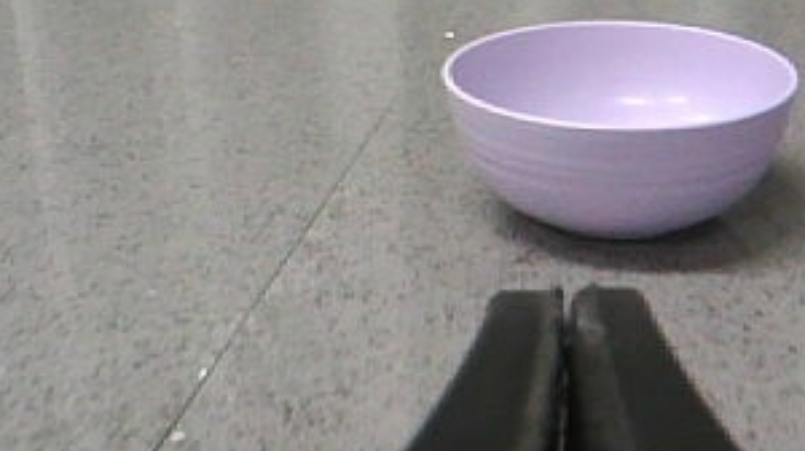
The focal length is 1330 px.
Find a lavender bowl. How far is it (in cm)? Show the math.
Location: (615, 130)
Edges: (457, 130), (782, 130)
Apparent size = 782 - 457 = 325 px
Actual size ≈ 11.3 cm
Distance = focal length × actual size / apparent size = 1330 × 11.3 / 325 = 46.2 cm
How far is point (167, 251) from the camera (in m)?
0.475
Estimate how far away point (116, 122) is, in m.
0.603
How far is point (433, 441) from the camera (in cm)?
8.9
